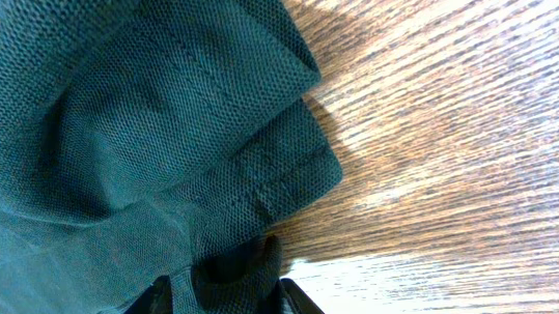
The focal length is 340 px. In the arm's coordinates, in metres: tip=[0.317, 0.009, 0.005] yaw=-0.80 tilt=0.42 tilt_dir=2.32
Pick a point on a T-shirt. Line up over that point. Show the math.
T-shirt: pixel (114, 143)
Going straight down, the gripper lands at: (229, 292)
Error right in the image: about -0.034 m
Error up in the image: about 0.040 m
Image right, in the arm's axes = (cos(yaw), sin(yaw)) = (cos(-0.80), sin(-0.80)) = (0.697, -0.717)
Image up, in the arm's axes = (-sin(yaw), cos(yaw)) = (0.717, 0.697)
Move = error right * image right + error up * image up = -0.034 * (0.697, -0.717) + 0.040 * (0.717, 0.697) = (0.005, 0.052) m
Target = tip + move = (0.317, 0.009) + (0.005, 0.052) = (0.322, 0.061) m
Distance to move = sqrt(0.005^2 + 0.052^2) = 0.052 m
Lined up to begin with (within 0.02 m)? 0.052 >= 0.02, so no
